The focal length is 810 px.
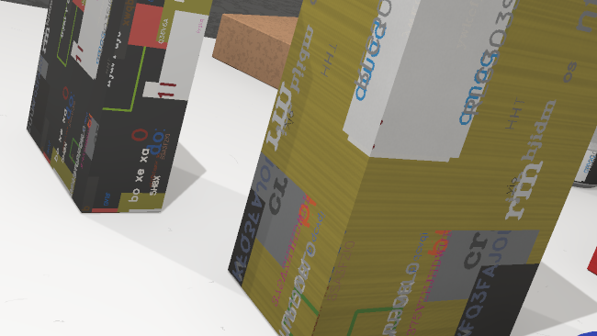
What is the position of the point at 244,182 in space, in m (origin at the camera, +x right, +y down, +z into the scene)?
(-0.027, 0.007, 0.417)

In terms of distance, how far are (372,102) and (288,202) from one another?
0.057 m

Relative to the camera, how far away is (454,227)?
28.6 cm

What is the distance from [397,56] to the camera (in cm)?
24.2

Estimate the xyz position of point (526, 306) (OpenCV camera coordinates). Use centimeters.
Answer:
(10.6, 6.4, 37.1)

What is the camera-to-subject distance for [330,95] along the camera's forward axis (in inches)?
10.68

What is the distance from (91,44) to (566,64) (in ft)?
0.614

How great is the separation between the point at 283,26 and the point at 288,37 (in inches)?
1.46

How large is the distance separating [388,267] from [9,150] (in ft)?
0.637

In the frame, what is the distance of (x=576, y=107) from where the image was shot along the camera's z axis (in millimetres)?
291

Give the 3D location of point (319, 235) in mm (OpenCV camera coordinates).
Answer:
(7, 23, 273)

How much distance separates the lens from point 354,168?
0.258m

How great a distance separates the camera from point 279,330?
0.956 feet

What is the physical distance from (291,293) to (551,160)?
0.108 meters

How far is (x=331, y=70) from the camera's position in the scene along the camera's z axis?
0.271 metres

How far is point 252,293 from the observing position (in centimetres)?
30.9

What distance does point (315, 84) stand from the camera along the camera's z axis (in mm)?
279
